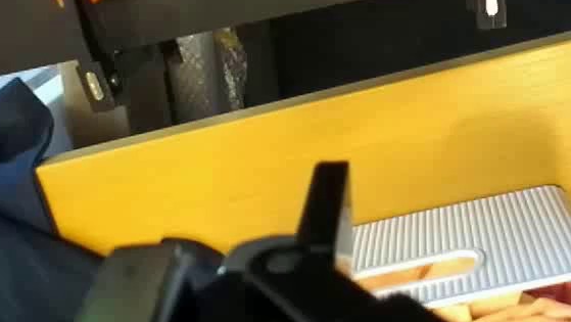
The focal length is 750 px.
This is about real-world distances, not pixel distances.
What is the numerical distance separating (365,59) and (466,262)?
21.72 inches

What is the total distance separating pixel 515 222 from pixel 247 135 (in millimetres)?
235

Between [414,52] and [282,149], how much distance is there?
45.5 cm

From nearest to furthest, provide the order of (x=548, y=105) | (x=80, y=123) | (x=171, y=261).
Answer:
(x=171, y=261)
(x=548, y=105)
(x=80, y=123)

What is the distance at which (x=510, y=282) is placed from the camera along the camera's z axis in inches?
19.25

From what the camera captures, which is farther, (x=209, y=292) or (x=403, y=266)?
(x=403, y=266)

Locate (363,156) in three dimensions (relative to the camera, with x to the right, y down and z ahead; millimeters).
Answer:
(66, -3, 634)

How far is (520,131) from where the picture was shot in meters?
0.597

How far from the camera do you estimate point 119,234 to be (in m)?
0.712

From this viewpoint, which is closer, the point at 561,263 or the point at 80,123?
the point at 561,263

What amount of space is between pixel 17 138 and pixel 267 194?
243 mm

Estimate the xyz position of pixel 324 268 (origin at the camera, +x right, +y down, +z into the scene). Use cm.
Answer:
(0.6, 1.6, 11.7)

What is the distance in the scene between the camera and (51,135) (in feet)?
2.384

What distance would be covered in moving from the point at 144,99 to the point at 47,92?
3.61 inches

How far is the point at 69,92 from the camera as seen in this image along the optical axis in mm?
740

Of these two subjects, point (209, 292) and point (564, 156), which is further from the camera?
point (564, 156)

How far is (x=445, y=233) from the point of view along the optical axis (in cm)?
58.3

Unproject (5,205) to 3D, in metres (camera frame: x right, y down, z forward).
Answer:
(-0.239, 0.038, 0.717)

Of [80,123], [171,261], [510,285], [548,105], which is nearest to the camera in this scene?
[171,261]

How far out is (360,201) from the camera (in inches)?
25.60

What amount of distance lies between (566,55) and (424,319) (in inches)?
20.60

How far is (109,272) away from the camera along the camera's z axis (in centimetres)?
11.9

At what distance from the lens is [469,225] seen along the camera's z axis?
1.907 ft
